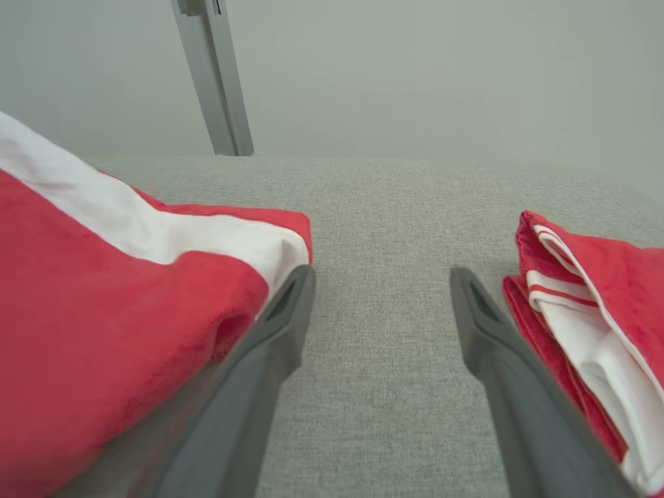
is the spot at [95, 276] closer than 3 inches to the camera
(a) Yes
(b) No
(b)
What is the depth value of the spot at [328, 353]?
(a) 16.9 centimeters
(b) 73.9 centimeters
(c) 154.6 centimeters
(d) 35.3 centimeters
(a)
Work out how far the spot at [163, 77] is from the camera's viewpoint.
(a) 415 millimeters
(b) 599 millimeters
(b)
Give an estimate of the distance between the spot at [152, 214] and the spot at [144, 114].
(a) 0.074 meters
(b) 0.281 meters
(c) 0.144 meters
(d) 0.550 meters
(d)
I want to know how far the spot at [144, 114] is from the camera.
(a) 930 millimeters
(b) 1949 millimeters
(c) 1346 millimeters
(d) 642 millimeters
(d)
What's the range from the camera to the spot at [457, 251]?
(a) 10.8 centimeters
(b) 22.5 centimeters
(b)
